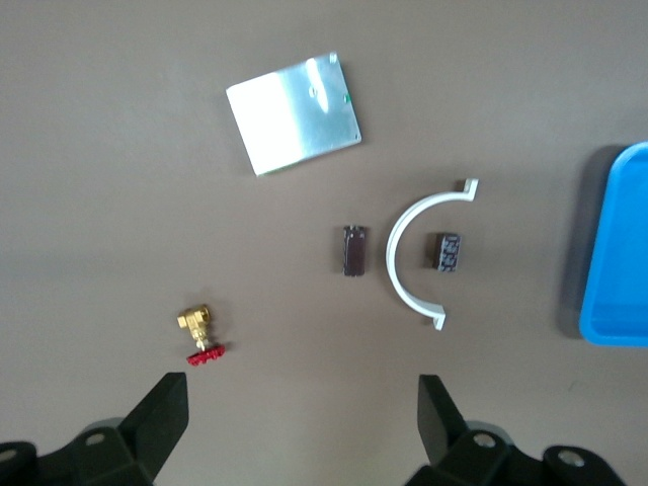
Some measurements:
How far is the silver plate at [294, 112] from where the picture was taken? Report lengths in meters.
~0.440 m.

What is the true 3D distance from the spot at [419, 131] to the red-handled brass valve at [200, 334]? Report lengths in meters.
~0.388 m.

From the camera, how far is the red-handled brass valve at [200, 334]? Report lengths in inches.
~20.7 in.

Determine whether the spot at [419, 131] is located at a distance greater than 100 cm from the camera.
No.

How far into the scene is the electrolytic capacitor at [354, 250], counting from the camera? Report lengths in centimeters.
~49.5 cm.

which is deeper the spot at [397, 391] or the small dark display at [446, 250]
The spot at [397, 391].

